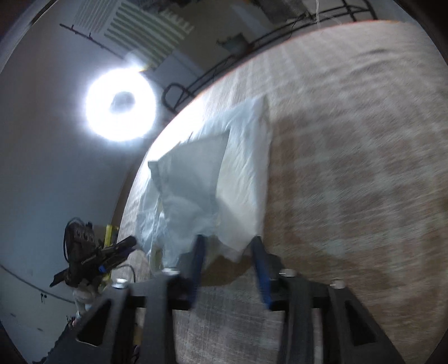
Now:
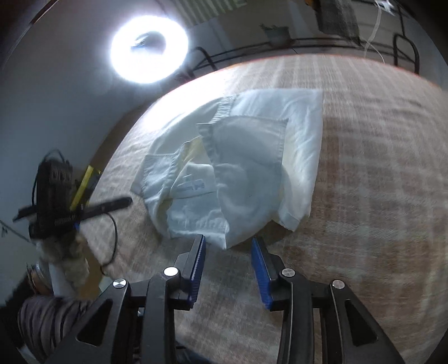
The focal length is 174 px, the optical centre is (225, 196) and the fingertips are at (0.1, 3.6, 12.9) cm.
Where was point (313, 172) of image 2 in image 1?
[259, 193]
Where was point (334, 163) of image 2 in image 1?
[290, 173]
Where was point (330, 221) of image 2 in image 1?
[292, 245]
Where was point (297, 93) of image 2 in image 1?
[234, 111]
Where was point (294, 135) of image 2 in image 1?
[235, 161]
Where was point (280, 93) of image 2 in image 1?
[220, 117]
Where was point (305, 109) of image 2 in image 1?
[241, 126]
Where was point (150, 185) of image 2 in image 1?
[145, 241]
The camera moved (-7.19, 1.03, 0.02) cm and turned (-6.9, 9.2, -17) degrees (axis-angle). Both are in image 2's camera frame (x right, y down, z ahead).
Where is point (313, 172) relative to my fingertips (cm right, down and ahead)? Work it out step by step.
Same point in image 1: (259, 193)
Lens distortion: too large to triangulate
Depth ≈ 13.2 cm
Right of the camera ≈ 7.5 cm
Down from the camera ≈ -2.0 cm
From the fingertips = (right, down, depth) - fingertips = (7.5, -2.0, 13.2) - (0.1, 3.6, 12.9) = (7.4, -5.6, 0.3) cm
Between the fingers? no
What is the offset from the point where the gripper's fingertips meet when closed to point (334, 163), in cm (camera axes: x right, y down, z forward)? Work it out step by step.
Same point in image 1: (290, 173)
Lens distortion: too large to triangulate
Depth ≈ 15.2 cm
Right of the camera ≈ 11.3 cm
Down from the camera ≈ -3.4 cm
From the fingertips = (right, down, depth) - fingertips = (11.3, -3.4, 15.2) - (0.1, 3.6, 12.9) = (11.2, -7.0, 2.3) cm
Between the fingers? no
